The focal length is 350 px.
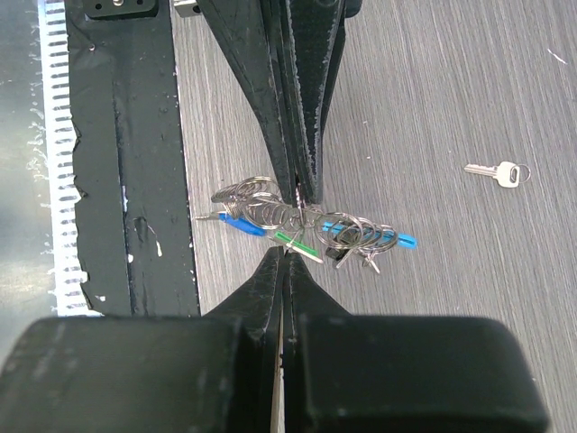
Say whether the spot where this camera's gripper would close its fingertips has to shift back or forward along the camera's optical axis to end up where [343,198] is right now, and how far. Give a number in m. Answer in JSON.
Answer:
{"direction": "forward", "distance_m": 0.179}

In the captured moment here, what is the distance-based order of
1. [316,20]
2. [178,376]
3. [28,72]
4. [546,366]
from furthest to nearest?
[28,72], [546,366], [316,20], [178,376]

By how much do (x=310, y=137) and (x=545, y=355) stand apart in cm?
33.1

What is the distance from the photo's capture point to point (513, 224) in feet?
1.070

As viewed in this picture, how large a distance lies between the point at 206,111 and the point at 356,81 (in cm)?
14.7

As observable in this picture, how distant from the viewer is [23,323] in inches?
12.37

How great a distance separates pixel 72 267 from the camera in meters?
0.319

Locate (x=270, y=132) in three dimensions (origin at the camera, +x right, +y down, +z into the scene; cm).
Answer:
(-0.7, -2.9, 12.2)

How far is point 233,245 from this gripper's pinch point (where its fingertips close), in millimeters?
180

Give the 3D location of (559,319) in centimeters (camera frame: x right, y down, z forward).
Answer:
(24.5, 9.4, 31.7)

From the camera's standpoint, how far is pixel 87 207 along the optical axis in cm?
32.3

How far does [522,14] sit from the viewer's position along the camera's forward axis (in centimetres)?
34.8

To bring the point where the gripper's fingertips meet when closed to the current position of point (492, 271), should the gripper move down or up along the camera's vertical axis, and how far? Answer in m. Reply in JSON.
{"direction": "down", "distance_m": 0.033}

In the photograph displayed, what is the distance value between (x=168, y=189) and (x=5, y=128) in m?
0.167

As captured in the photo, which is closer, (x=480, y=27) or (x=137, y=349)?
(x=137, y=349)

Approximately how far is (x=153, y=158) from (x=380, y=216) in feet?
0.718

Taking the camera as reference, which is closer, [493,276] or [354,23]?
[493,276]

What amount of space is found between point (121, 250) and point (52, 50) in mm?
208

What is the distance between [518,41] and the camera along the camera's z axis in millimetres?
345

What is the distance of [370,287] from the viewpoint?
32.0 cm

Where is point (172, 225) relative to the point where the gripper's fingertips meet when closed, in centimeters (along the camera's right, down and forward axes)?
(-10.5, -1.0, 17.5)

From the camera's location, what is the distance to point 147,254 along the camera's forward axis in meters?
0.321

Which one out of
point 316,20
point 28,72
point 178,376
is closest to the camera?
point 178,376

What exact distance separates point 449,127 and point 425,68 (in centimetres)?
6.3

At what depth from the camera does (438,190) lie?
1.079ft

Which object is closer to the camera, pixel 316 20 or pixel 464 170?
pixel 316 20

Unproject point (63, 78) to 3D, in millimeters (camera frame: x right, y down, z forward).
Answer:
(-218, -132, 336)
